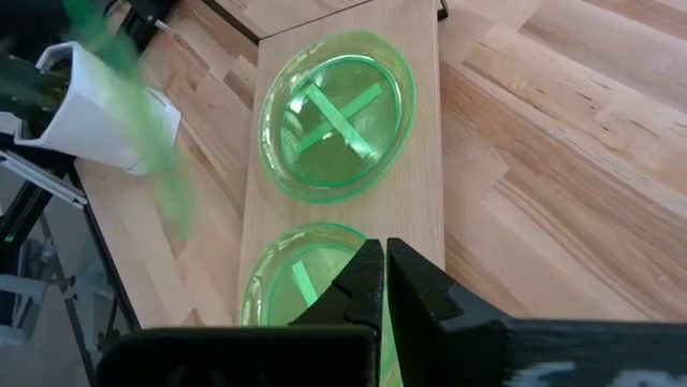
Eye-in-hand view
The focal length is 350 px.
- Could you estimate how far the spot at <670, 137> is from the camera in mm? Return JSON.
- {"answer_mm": 238}
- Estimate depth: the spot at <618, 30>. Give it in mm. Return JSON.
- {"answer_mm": 265}
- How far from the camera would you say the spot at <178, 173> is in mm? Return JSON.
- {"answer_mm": 486}
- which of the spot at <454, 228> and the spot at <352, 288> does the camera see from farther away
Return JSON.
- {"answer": "spot at <454, 228>"}
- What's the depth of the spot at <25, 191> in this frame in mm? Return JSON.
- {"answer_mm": 665}
